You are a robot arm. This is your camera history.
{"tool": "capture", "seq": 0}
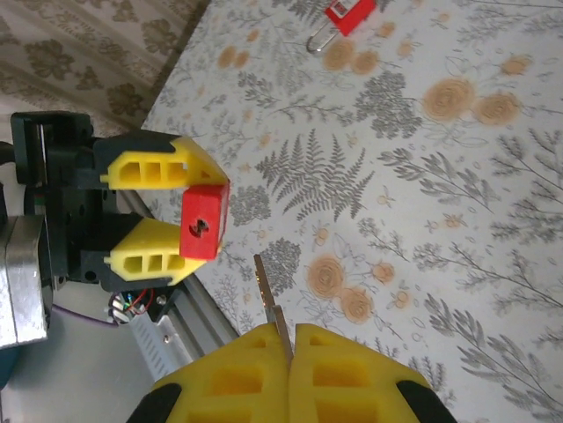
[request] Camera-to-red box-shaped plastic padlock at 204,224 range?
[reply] As far as I can tell, the red box-shaped plastic padlock at 204,224 is 188mm from the camera.
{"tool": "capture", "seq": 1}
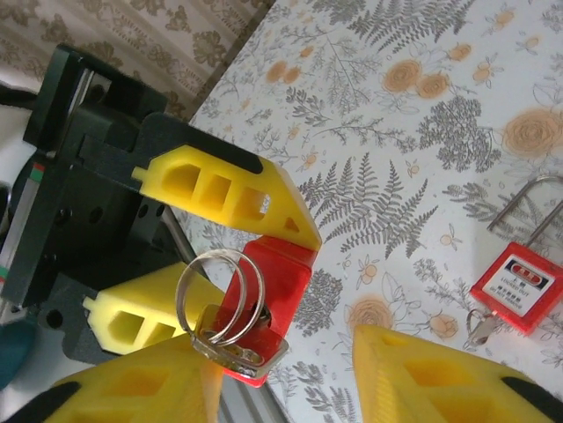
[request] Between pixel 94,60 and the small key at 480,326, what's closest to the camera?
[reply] Measured from the camera, the closer of pixel 94,60 and the small key at 480,326 is pixel 94,60.
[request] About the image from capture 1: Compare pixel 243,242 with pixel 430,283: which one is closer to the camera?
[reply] Comparing pixel 243,242 with pixel 430,283, the nearer to the camera is pixel 430,283.
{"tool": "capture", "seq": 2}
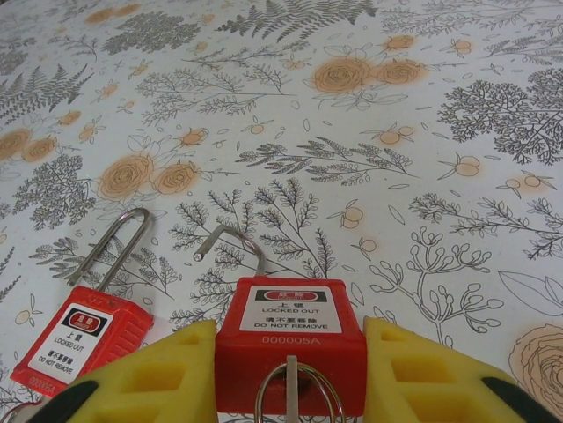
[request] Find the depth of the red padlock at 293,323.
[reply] As far as I can tell, the red padlock at 293,323 is 88mm from the camera.
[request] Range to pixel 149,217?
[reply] Measured from the camera, pixel 149,217 is 204mm away.
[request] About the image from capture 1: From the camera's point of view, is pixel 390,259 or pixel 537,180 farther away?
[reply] Of pixel 537,180 and pixel 390,259, the one farther from the camera is pixel 390,259.
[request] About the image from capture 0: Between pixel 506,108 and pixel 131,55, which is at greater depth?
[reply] Of the two, pixel 506,108 and pixel 131,55, the farther is pixel 131,55.
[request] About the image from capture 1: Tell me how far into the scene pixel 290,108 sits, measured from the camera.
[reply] Looking through the camera, pixel 290,108 is about 460mm away.
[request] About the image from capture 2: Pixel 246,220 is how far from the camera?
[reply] Pixel 246,220 lies at roughly 195mm from the camera.
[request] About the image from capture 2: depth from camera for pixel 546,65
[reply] Pixel 546,65 sits 218mm from the camera.
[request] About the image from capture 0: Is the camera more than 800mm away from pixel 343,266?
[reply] No
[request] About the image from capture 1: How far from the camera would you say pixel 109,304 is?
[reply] The depth of pixel 109,304 is 111mm.
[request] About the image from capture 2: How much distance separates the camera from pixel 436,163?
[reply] The z-distance from the camera to pixel 436,163 is 191mm.
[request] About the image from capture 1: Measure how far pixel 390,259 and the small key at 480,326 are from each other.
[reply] The Euclidean distance from pixel 390,259 to the small key at 480,326 measures 85mm.
